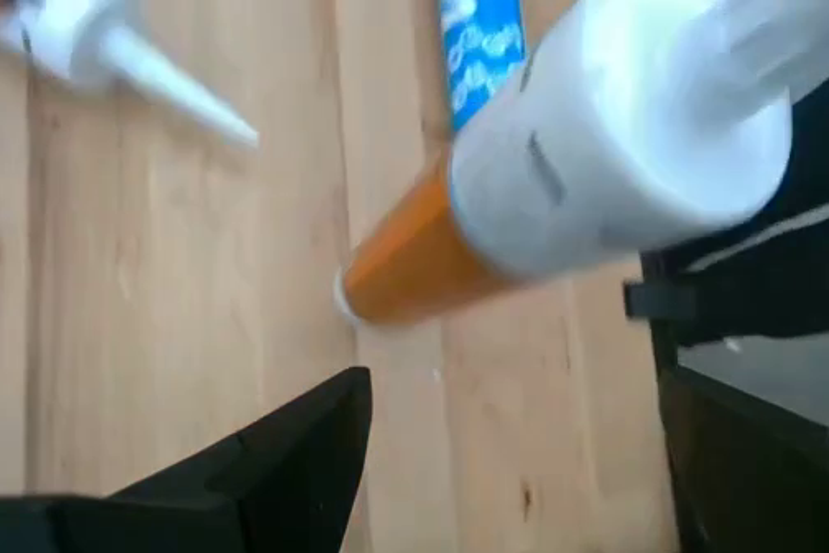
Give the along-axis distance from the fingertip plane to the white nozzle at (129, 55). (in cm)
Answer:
15
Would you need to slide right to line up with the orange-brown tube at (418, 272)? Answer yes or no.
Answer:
No
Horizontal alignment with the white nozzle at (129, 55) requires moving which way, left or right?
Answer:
left
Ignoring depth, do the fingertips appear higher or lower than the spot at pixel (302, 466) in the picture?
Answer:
Higher
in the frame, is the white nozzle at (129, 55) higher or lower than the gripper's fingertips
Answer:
Higher
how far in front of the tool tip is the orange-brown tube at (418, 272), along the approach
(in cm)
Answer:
6
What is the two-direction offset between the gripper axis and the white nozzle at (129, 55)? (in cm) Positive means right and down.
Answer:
(-16, -8)
